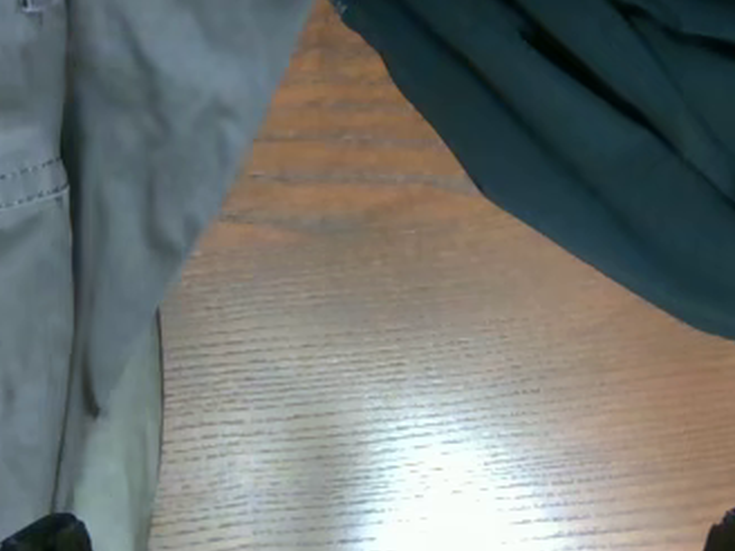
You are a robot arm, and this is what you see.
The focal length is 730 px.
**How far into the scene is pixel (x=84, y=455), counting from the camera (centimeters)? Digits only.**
27.7

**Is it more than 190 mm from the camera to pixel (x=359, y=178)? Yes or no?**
Yes

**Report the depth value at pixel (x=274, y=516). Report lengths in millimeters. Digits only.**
316

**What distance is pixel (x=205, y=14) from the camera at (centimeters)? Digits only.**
26.0

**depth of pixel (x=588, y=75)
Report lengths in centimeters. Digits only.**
28.2

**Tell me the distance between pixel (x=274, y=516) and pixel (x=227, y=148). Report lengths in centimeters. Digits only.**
15.8

